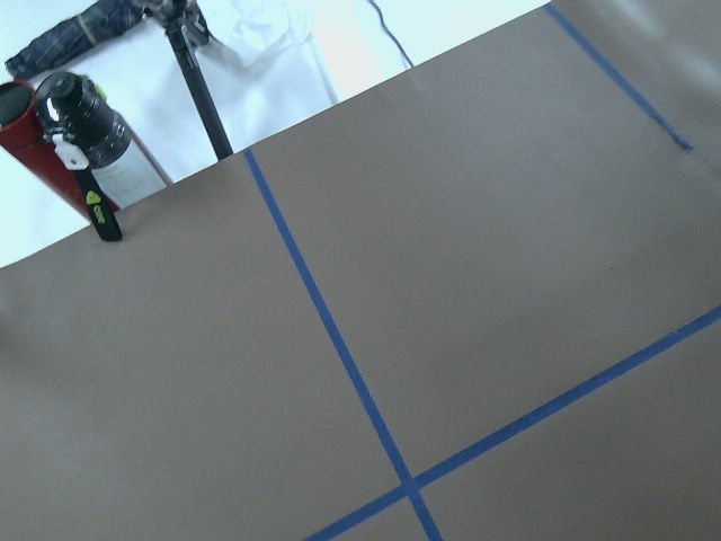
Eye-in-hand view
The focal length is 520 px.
Tell me if the spot at (67, 105) is nearer to the camera than 50 in.

yes

What's the length of the vector from the spot at (350, 409) to the spot at (452, 422) in inches?

roughly 4 in

Who's closer to the camera, the spot at (52, 455) or the spot at (429, 68)?

the spot at (52, 455)

